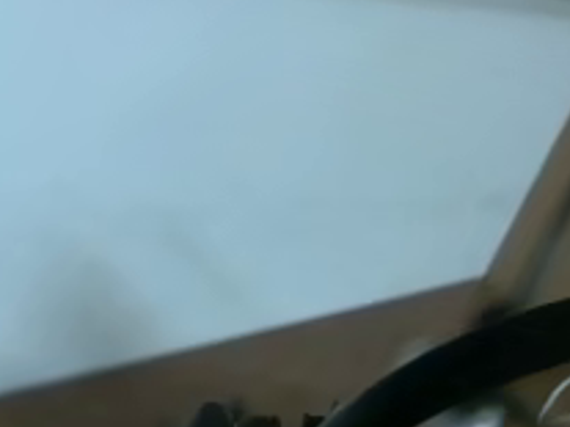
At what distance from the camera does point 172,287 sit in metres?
0.745

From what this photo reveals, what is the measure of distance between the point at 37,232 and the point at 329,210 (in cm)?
29.7

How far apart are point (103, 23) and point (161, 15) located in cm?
4.2

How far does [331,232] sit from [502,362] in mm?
772

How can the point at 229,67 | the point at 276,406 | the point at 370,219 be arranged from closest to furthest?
1. the point at 229,67
2. the point at 276,406
3. the point at 370,219

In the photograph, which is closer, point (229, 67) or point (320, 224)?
point (229, 67)

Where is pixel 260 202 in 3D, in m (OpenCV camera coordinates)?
(-0.021, -0.010, 0.750)

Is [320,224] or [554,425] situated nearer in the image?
[320,224]

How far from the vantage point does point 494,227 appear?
1071 millimetres

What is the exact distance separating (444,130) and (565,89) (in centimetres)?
19.8

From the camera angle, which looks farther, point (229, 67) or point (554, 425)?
point (554, 425)

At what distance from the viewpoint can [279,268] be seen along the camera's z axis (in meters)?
0.831

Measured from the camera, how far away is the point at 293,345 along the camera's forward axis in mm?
879

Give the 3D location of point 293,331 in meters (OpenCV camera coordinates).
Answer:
(0.008, 0.115, 0.896)

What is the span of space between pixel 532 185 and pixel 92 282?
1.937 feet

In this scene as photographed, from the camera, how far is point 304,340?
2.937ft

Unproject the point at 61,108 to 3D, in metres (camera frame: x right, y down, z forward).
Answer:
(-0.140, -0.066, 0.560)

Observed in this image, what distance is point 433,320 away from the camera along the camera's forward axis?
1014mm

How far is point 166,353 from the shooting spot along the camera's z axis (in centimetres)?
79.9

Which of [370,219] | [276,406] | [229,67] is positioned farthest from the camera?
[370,219]

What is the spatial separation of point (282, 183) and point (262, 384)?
0.189m

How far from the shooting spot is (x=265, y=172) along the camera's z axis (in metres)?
0.731

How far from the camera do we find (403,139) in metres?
0.830
